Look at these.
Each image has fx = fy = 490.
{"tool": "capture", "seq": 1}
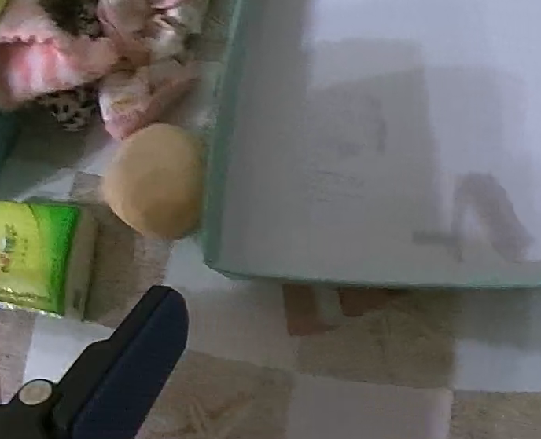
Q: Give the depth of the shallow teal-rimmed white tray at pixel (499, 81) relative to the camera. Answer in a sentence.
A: The depth of the shallow teal-rimmed white tray at pixel (499, 81) is 19.9 centimetres.
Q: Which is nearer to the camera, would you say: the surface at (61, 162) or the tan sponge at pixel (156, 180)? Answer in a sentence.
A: Looking at the surface at (61, 162) and the tan sponge at pixel (156, 180), the camera sits closer to the tan sponge at pixel (156, 180).
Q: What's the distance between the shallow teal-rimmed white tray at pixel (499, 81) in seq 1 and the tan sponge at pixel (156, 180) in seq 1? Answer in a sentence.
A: Measured in 3D, the distance from the shallow teal-rimmed white tray at pixel (499, 81) in seq 1 to the tan sponge at pixel (156, 180) in seq 1 is 16.1 centimetres.
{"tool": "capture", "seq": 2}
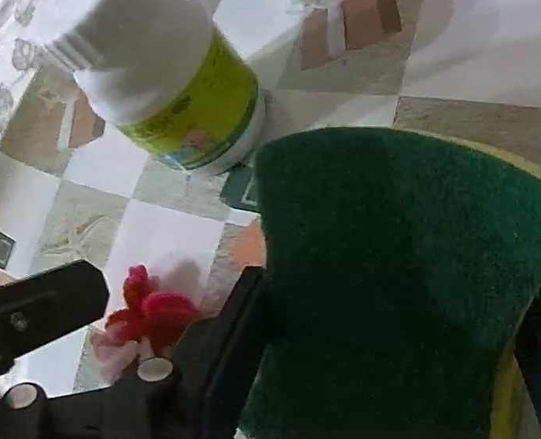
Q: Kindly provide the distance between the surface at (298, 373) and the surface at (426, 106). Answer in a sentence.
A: The surface at (298, 373) and the surface at (426, 106) are 12.4 centimetres apart.
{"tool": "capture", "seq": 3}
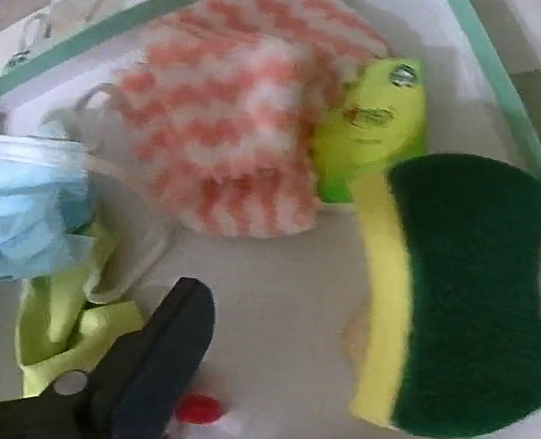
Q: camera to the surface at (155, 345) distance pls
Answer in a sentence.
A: By my estimate, the surface at (155, 345) is 9.3 centimetres from the camera.
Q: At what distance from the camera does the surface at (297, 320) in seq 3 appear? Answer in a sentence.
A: The surface at (297, 320) in seq 3 lies at roughly 20.7 centimetres from the camera.
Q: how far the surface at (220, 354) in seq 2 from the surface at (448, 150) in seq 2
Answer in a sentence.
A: The actual distance between the surface at (220, 354) in seq 2 and the surface at (448, 150) in seq 2 is close to 5.7 centimetres.
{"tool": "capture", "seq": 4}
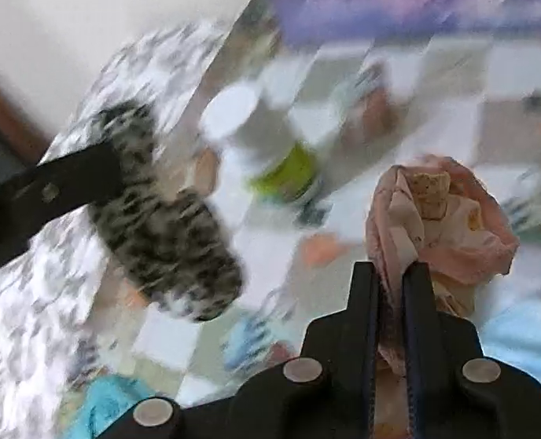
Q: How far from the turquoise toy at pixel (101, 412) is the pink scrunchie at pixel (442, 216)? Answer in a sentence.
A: The pink scrunchie at pixel (442, 216) and the turquoise toy at pixel (101, 412) are 24.9 centimetres apart.
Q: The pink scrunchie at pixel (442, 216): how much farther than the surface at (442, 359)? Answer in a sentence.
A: The front-to-back separation from the surface at (442, 359) back to the pink scrunchie at pixel (442, 216) is 4.6 centimetres.
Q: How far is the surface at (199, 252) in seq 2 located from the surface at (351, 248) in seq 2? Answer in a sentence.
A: The estimated distance from the surface at (351, 248) in seq 2 to the surface at (199, 252) in seq 2 is 12.4 centimetres.
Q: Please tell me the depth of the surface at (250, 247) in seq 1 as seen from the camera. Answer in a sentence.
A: From where the picture was taken, the surface at (250, 247) in seq 1 is about 19.9 centimetres away.
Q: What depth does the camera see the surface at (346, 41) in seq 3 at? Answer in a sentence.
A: The camera sees the surface at (346, 41) in seq 3 at a depth of 19.6 centimetres.
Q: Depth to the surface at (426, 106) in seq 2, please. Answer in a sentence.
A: The surface at (426, 106) in seq 2 is at a depth of 18.4 centimetres.
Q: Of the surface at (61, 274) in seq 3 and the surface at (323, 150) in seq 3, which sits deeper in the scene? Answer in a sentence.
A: Of the surface at (61, 274) in seq 3 and the surface at (323, 150) in seq 3, the one sitting further away is the surface at (61, 274) in seq 3.
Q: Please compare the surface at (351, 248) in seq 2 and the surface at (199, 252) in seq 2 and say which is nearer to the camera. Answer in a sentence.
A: Comparing how far the surface at (351, 248) in seq 2 and the surface at (199, 252) in seq 2 are from the camera, the nearer is the surface at (351, 248) in seq 2.
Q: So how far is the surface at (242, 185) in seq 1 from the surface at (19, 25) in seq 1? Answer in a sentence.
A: The surface at (19, 25) in seq 1 lies at a distance from the surface at (242, 185) in seq 1 of about 12.2 centimetres.
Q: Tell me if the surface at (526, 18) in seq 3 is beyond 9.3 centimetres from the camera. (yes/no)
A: yes
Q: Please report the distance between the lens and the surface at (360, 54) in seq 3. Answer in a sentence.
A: The estimated depth of the surface at (360, 54) in seq 3 from the camera is 19.1 centimetres.
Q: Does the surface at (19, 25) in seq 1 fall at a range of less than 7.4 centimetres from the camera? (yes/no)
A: no
